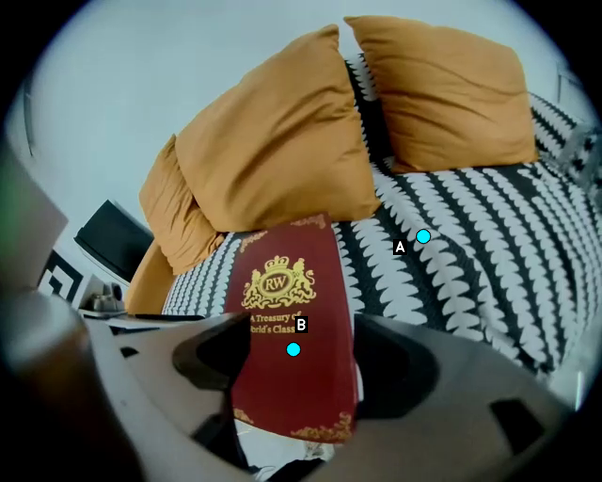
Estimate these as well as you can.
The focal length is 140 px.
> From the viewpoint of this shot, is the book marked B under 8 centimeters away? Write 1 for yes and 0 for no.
0
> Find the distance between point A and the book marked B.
~18.3 centimeters
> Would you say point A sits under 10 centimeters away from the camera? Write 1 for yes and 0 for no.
0
